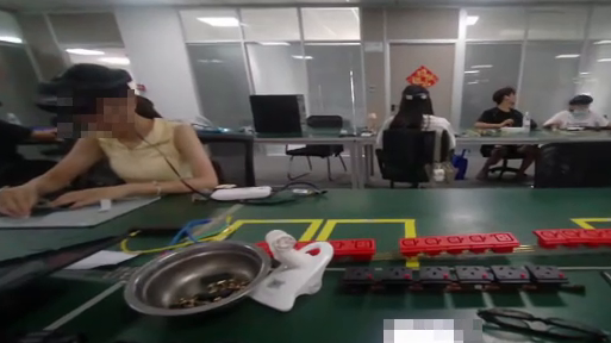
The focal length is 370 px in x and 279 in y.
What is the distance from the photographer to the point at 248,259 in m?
0.55

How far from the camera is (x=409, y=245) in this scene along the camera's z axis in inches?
22.09

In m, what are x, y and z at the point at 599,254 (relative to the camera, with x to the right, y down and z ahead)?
(0.530, 0.196, 0.552)

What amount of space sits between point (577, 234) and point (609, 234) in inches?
2.46

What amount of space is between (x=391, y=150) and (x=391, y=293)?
7.292ft

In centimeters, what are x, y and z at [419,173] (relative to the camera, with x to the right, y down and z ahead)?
(82.0, 1.3, 260.6)

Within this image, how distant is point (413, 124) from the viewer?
2364 mm

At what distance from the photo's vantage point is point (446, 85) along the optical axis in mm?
5234

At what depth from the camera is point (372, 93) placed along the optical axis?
529.3 centimetres

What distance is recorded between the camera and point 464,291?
448 mm

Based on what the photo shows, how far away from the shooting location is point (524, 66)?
5.06 m

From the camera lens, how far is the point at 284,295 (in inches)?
18.72

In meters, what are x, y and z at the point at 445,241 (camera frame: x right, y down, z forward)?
(0.224, 0.149, 0.554)

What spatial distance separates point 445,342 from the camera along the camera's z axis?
33.9 cm
